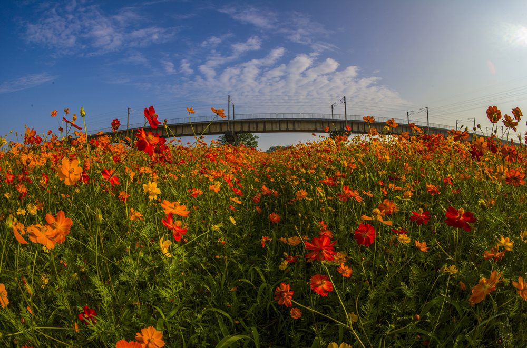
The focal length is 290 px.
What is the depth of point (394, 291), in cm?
74.8
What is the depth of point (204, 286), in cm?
81.2
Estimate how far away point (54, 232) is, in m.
0.49
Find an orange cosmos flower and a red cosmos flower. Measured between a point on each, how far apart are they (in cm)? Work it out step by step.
Orange cosmos flower: pixel (59, 226), depth ≈ 50.7 cm
Red cosmos flower: pixel (459, 218), depth ≈ 59.6 cm
Gap in the image plane ≈ 74.9 cm
Depth gap = 59.6 - 50.7 = 8.9 cm
Total distance = sqrt(gap in the image plane^2 + depth gap^2) = sqrt(74.9^2 + 8.9^2) = 75.4 cm
